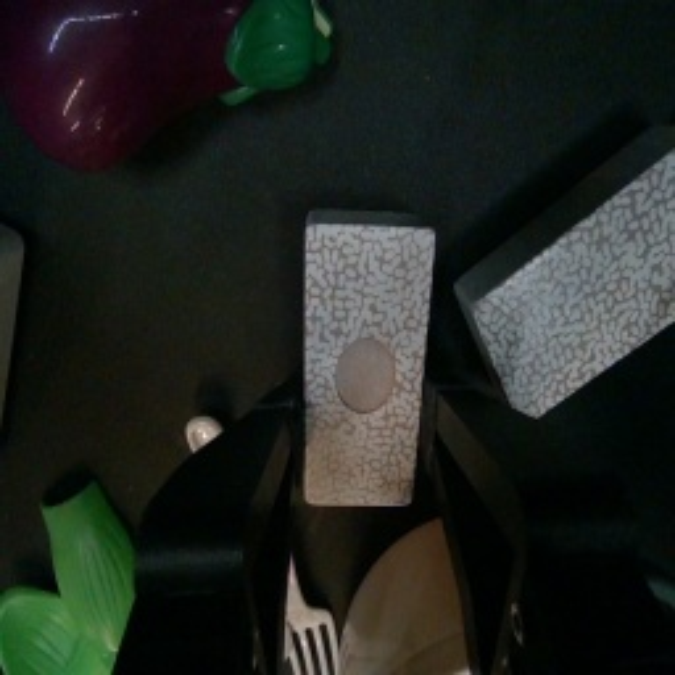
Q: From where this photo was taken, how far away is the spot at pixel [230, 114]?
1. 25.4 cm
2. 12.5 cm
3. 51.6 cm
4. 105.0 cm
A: 2
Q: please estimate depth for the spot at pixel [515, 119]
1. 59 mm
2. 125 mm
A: 2
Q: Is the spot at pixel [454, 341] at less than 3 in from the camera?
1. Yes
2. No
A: 2
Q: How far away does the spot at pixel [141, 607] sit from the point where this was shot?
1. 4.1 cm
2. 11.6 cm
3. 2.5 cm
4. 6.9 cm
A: 4
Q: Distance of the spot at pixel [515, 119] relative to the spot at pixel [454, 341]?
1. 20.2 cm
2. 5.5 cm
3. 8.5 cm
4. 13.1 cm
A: 2
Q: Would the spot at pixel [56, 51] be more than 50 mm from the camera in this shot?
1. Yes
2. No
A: 1
